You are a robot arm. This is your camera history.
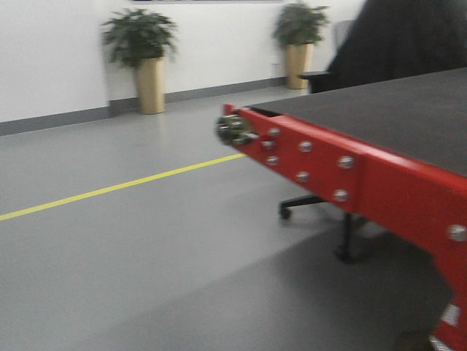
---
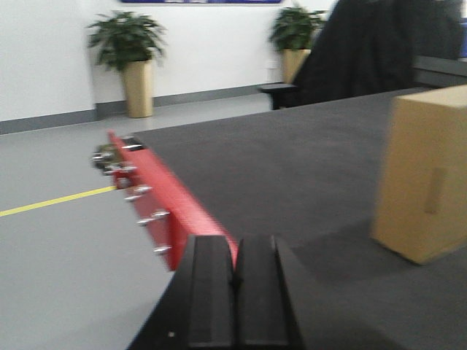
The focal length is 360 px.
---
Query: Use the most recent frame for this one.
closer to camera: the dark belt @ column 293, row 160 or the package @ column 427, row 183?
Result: It looks like the package is nearer.
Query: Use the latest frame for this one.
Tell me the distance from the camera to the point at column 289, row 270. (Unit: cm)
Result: The camera is 10 centimeters from the point at column 289, row 270.
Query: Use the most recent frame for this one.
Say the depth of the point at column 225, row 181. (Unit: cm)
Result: 57 centimeters.
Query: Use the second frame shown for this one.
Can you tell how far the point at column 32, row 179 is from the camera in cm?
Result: About 237 centimeters.
